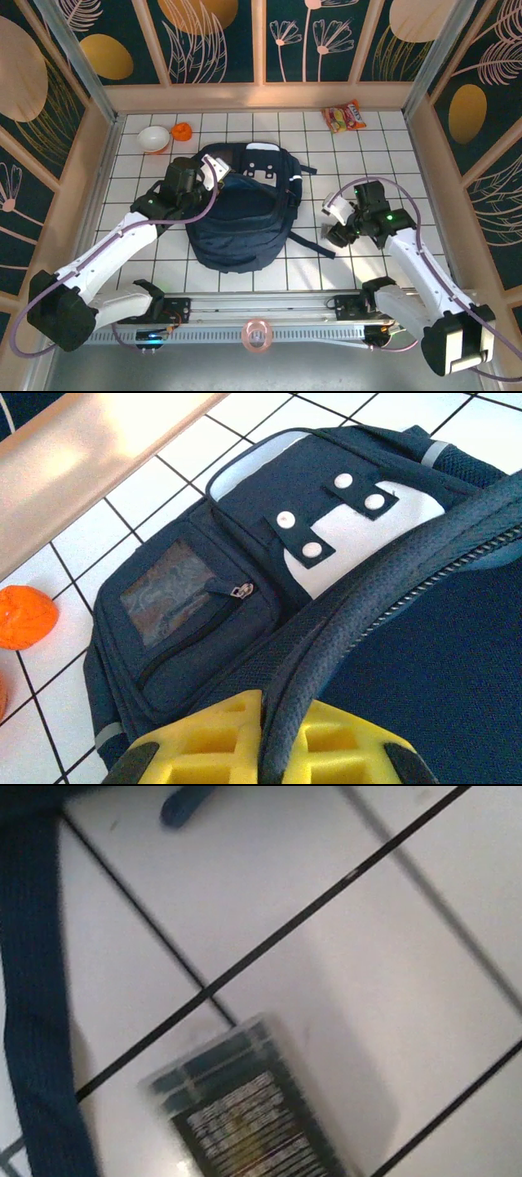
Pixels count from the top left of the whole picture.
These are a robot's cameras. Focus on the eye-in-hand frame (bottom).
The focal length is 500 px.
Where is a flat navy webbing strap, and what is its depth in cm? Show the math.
Position in the image: (44, 1035)
Edge pixels: (4, 1049), (70, 1039)
Size in the image = √((70 − 4)² + (1049 − 1039)²) = 67 px
Physical size ≈ 2.5 cm
Distance = focal length × physical size ÷ size in the image = 500 × 2.5 ÷ 67 = 18.7 cm
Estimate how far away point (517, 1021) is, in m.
0.21
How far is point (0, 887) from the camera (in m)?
0.19
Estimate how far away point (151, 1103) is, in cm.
19.0
